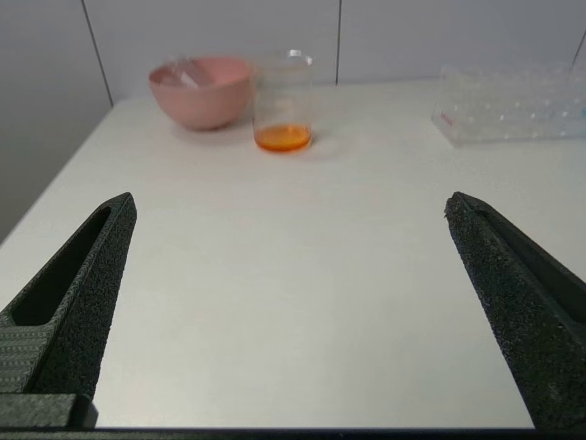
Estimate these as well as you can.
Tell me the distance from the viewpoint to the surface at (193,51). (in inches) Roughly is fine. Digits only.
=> 25
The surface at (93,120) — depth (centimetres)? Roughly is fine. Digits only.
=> 70
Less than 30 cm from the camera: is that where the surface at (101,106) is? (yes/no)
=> no
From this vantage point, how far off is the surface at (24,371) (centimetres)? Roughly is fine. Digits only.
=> 6
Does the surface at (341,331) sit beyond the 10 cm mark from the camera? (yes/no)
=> yes
